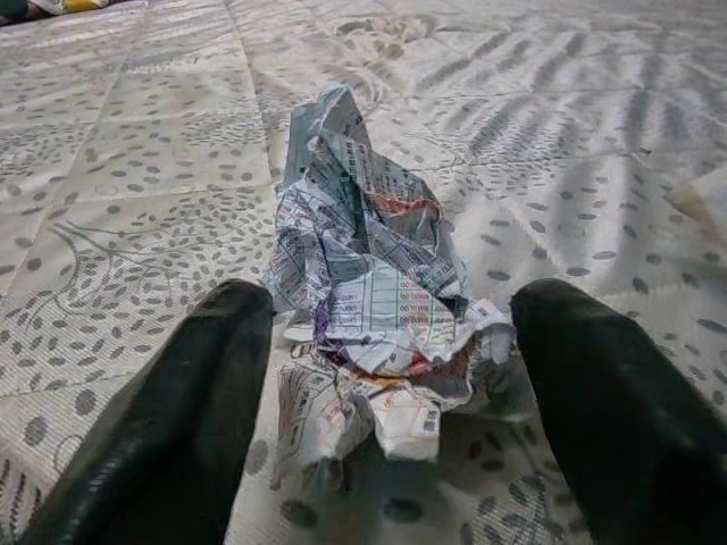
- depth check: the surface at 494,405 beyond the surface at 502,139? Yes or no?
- no
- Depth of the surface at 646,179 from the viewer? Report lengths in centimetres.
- Maybe 23.1 cm.
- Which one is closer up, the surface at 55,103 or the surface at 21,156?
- Looks like the surface at 21,156.
